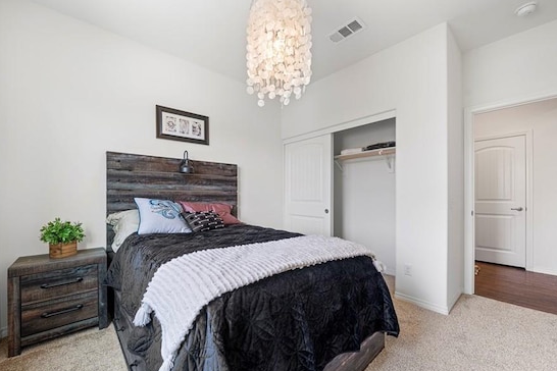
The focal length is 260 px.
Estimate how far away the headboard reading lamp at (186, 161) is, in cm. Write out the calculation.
Edges: (183, 151), (191, 173)
Real span ≈ 27.1 cm
Span in pixels = √((191 − 183)² + (173 − 151)²) = 23 px
Depth = focal length × real span / span in pixels = 260 × 27.1 / 23 = 306.3 cm
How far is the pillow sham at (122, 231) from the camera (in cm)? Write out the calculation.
Edges: (115, 212), (115, 252)
Real span ≈ 36.2 cm
Span in pixels = 252 − 212 = 40 px
Depth = focal length × real span / span in pixels = 260 × 36.2 / 40 = 235.3 cm
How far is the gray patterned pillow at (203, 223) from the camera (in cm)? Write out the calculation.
Edges: (185, 222), (223, 220)
Real span ≈ 36.0 cm
Span in pixels = √((223 − 185)² + (222 − 220)²) = 38 px
Depth = focal length × real span / span in pixels = 260 × 36.0 / 38 = 246.3 cm
